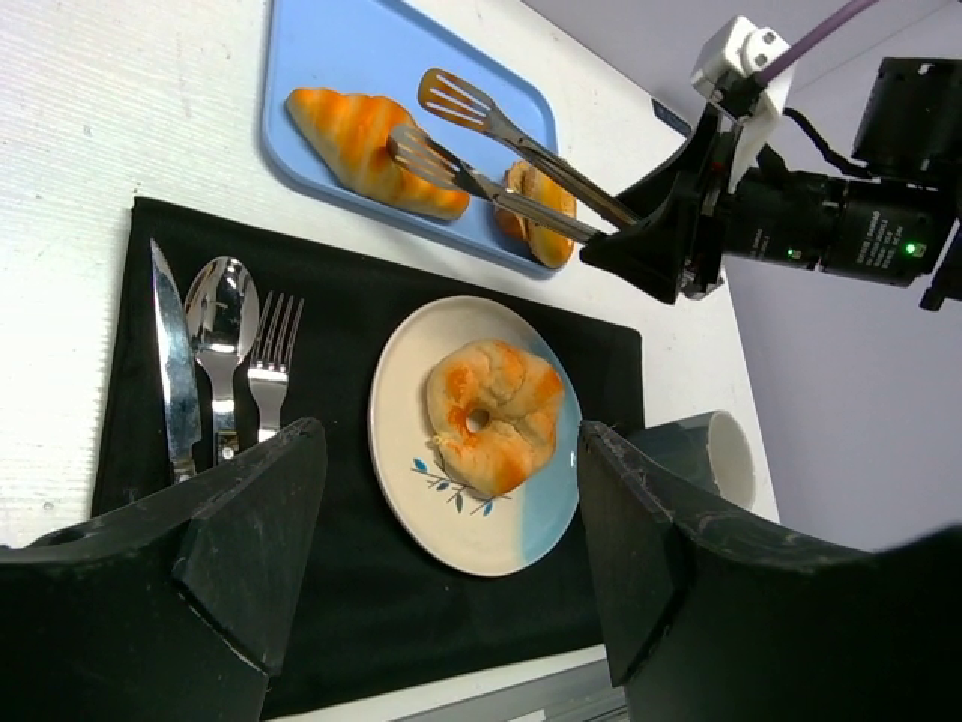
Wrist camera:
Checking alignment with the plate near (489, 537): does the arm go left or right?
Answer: For the plate near (489, 537), it's right.
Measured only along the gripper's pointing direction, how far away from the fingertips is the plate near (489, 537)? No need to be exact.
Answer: 4 in or so.
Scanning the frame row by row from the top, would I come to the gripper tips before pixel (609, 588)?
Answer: Yes.
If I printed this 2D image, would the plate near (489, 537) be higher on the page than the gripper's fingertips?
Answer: No.
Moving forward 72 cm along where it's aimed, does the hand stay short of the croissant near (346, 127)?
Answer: no
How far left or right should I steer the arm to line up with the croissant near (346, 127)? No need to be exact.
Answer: It's 3 in left.
